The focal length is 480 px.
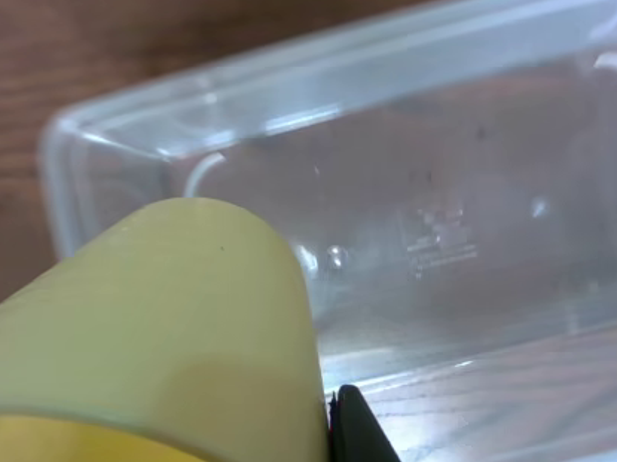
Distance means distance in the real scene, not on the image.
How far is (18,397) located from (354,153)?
0.760 feet

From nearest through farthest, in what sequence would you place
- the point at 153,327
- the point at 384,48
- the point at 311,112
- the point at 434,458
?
the point at 153,327, the point at 384,48, the point at 311,112, the point at 434,458

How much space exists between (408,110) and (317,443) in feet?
0.741

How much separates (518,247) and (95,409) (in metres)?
0.261

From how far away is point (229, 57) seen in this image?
0.268m

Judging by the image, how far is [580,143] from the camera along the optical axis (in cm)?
26.6

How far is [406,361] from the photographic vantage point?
28.1 centimetres

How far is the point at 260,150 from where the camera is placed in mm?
271

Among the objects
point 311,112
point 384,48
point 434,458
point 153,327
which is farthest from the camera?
point 434,458

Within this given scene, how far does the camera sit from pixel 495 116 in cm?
26.6

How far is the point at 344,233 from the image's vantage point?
0.902 ft

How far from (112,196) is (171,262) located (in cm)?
20.4

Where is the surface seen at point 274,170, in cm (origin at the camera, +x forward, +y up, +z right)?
(27.2, 3.4, -1.9)

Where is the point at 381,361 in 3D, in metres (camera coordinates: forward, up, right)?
(0.282, -0.077, 0.043)

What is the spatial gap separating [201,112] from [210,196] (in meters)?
0.074

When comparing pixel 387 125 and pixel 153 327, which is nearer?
pixel 153 327

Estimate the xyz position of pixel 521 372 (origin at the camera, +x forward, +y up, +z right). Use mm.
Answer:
(279, -83, 125)

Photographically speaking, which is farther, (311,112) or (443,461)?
(443,461)

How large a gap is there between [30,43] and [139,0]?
6.6cm

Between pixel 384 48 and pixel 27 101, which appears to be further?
pixel 27 101

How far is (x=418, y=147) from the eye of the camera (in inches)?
10.59

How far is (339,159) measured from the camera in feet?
0.888

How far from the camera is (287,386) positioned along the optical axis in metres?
0.080
